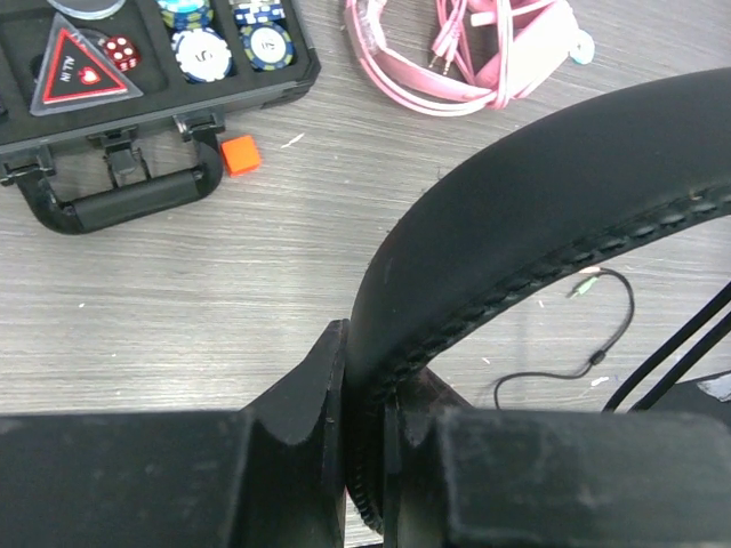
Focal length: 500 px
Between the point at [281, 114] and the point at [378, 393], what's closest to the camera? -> Between the point at [281, 114] and the point at [378, 393], the one closer to the camera is the point at [378, 393].
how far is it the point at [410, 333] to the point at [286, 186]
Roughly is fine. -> The Euclidean distance from the point at [410, 333] to the point at [286, 186] measures 384 mm.
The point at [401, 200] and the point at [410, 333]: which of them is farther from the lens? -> From the camera's viewpoint, the farther of the point at [401, 200] and the point at [410, 333] is the point at [401, 200].
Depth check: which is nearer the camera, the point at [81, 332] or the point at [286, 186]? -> Between the point at [81, 332] and the point at [286, 186], the one closer to the camera is the point at [81, 332].
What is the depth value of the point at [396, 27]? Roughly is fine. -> From the viewpoint of this photo, the point at [396, 27] is 489 mm away.
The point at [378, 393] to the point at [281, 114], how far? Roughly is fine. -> As the crow flies, the point at [378, 393] to the point at [281, 114] is 401 mm.
